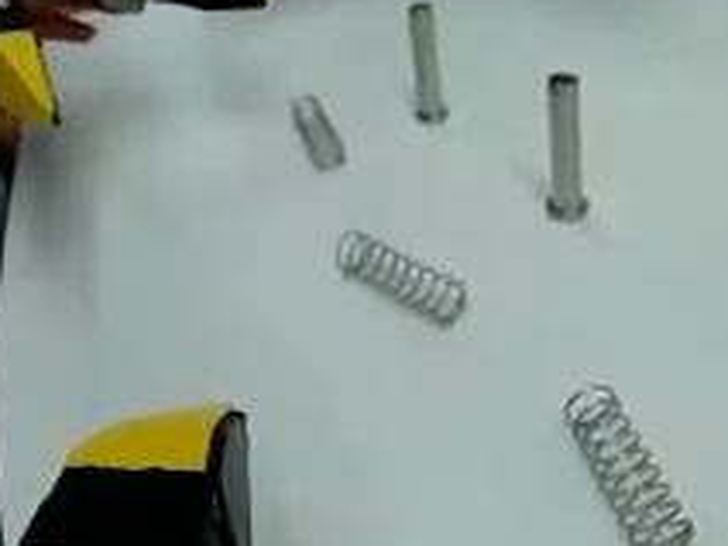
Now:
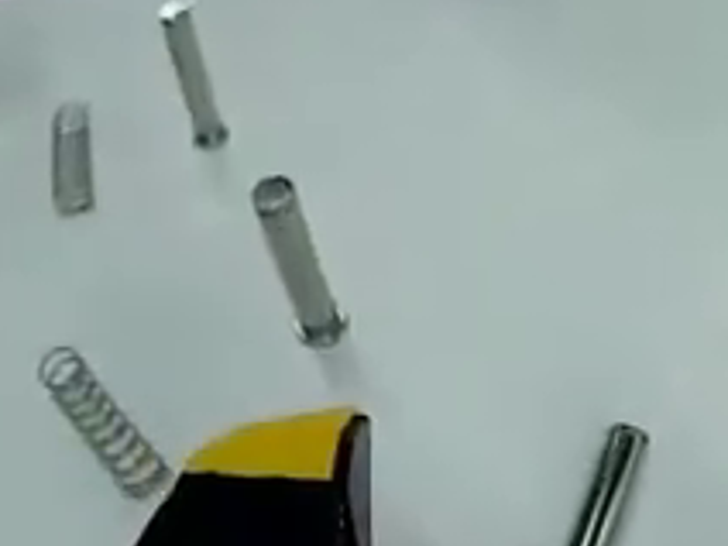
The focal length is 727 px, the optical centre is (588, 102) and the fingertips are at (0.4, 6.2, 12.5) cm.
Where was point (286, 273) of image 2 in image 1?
[555, 151]
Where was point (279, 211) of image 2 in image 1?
[562, 93]
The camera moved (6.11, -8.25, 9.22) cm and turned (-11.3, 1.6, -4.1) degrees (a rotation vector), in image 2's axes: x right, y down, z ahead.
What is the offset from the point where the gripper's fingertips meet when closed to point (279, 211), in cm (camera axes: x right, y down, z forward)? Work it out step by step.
Match in image 1: (562, 93)
Lens distortion: too large to triangulate
Estimated depth ≈ 16.2 cm
Right of the camera ≈ -7.4 cm
Down from the camera ≈ 2.6 cm
Offset = (right, down, depth) - fingertips = (-7.4, 2.6, 16.2) - (0.4, 6.2, 12.5) = (-7.8, -3.6, 3.7) cm
Is that point where the fingertips would close? no
